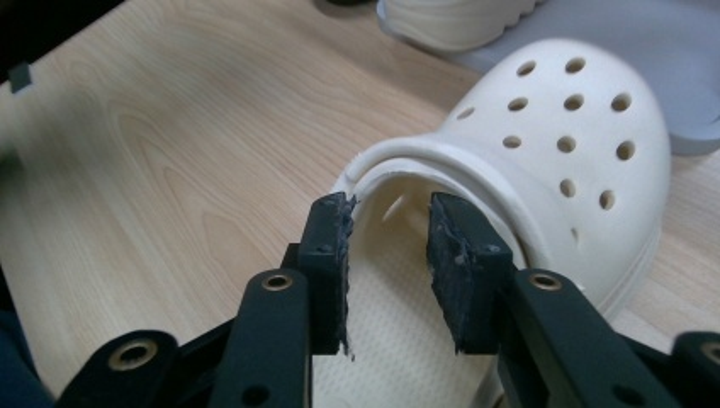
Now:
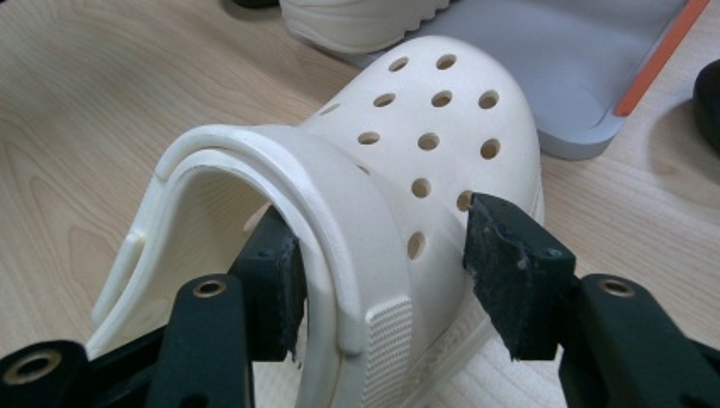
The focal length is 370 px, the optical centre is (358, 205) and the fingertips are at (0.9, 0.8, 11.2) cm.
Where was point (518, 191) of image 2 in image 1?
[653, 191]
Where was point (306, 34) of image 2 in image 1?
[409, 34]
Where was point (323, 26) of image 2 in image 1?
[428, 26]
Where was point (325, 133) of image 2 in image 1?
[466, 135]
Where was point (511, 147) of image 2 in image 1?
[646, 148]
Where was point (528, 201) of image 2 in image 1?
[658, 199]
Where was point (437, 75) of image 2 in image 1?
[567, 79]
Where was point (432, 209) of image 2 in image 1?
[580, 208]
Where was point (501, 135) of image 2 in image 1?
[636, 137]
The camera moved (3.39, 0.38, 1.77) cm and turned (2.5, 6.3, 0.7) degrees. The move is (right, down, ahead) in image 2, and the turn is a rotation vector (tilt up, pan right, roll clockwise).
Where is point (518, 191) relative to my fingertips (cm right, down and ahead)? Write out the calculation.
Match in image 1: (653, 191)
Lens distortion: small
Corrected for the turn = (653, 191) rotated by (-2.5, -6.3, -0.7) degrees = (591, 205)
Disparity in x = 591 - 518 = 73 px
Pixels from centre = 591 - 358 = 233 px
Depth = (focal length · move right - pixels from centre · move ahead) / disparity = (370 · 3.39 - 233 · 1.77) / 73 = (1254.3 - 412.41) / 73 = 841.89 / 73 = 11.5 cm
Right of the camera = (x - centre x) · depth / focal length = (518 - 358) · 11.5 / 370 = 5.0 cm
Down from the camera = (y - centre y) · depth / focal length = (191 - 205) · 11.5 / 370 = -0.4 cm
From the fingertips = (right, down, depth) - fingertips = (5.0, -0.4, 11.5) - (0.9, 0.8, 11.2) = (4.1, -1.2, 0.3) cm
Between the fingers? maybe
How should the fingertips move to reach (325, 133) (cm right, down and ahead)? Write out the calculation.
Match in image 1: (466, 135)
Lens distortion: small
Corrected for the turn = (466, 135) rotated by (-2.5, -6.3, -0.7) degrees = (422, 152)
Disparity in x = 422 - 325 = 97 px
Pixels from centre = 422 - 358 = 64 px
Depth = (focal length · move right - pixels from centre · move ahead) / disparity = (370 · 3.39 - 64 · 1.77) / 97 = (1254.3 - 113.28) / 97 = 1141.02 / 97 = 11.8 cm
Right of the camera = (x - centre x) · depth / focal length = (325 - 358) · 11.8 / 370 = -1.1 cm
Down from the camera = (y - centre y) · depth / focal length = (133 - 205) · 11.8 / 370 = -2.3 cm
From the fingertips = (right, down, depth) - fingertips = (-1.1, -2.3, 11.8) - (0.9, 0.8, 11.2) = (-2.0, -3.1, 0.6) cm
Between the fingers? no
